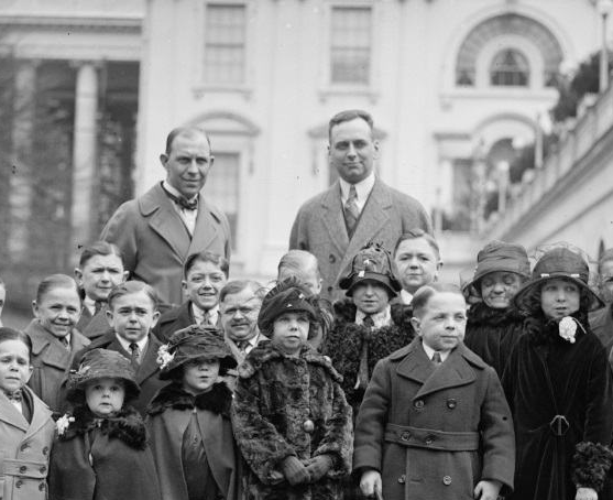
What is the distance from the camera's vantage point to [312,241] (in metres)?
9.16

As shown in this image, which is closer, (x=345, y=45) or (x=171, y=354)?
(x=171, y=354)

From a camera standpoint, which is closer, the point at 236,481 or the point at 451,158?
the point at 236,481

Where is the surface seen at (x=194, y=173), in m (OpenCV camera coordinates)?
(-0.65, -0.44, 8.92)

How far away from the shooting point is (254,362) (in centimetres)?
738

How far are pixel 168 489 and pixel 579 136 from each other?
22.8 metres

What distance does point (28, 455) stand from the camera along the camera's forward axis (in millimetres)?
7178

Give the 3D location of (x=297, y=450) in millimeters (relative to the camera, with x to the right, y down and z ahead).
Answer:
(-41, 955, 7253)

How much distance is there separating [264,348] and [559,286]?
1445mm

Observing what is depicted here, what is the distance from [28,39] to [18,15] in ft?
4.66

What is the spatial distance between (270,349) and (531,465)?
53.8 inches

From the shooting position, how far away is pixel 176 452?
738cm

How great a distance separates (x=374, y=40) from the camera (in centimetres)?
5338

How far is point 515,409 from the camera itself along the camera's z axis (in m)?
7.47

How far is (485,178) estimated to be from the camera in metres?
50.5

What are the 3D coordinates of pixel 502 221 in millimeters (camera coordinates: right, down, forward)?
(5466, -777, 43067)

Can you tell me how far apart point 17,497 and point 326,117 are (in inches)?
1790

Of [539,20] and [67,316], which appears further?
[539,20]

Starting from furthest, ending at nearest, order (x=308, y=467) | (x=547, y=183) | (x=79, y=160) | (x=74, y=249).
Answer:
(x=79, y=160)
(x=74, y=249)
(x=547, y=183)
(x=308, y=467)

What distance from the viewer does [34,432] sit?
23.7 feet

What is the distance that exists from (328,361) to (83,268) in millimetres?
2152

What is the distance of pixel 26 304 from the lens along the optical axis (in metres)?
42.7

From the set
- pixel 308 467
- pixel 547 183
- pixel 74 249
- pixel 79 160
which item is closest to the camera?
pixel 308 467
